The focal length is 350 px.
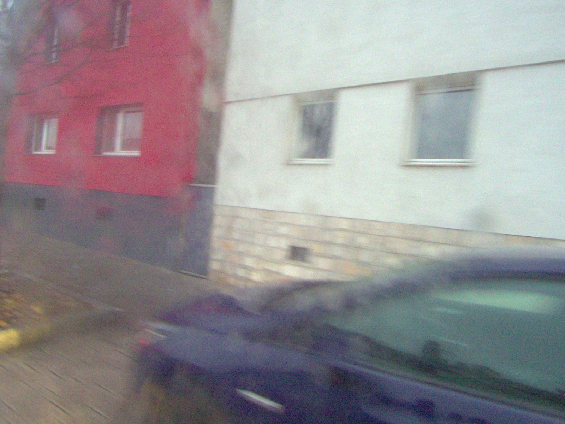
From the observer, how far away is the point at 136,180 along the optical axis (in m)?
7.90

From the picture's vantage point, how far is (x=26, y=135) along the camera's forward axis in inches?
411

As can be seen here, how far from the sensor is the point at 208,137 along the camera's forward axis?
7.82m

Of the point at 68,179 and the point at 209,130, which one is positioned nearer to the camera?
the point at 209,130

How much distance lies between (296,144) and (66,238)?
273 inches

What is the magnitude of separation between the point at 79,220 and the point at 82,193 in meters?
0.69

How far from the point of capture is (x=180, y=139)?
732cm

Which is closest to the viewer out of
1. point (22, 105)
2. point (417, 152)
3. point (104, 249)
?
point (22, 105)

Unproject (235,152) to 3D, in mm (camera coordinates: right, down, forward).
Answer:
(-893, -1089, 6607)

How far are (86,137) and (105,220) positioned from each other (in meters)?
2.17

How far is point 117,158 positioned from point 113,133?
134 centimetres

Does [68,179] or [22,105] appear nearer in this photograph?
[22,105]

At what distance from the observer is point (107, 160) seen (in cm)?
848

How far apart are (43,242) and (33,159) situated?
9.46ft

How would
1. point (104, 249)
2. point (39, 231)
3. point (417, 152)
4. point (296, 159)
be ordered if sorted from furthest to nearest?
point (39, 231)
point (104, 249)
point (296, 159)
point (417, 152)

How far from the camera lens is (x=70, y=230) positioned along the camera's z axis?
9.10 m

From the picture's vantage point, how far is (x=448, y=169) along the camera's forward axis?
4.66 m

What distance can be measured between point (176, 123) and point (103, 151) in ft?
9.29

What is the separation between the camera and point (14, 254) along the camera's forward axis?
273 inches

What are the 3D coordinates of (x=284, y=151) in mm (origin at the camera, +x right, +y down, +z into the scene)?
(20, -996, 6039)

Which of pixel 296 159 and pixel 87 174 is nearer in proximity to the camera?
pixel 296 159

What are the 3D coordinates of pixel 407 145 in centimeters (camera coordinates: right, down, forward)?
(176, -90, 501)

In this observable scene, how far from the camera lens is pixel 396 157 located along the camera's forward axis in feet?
16.4
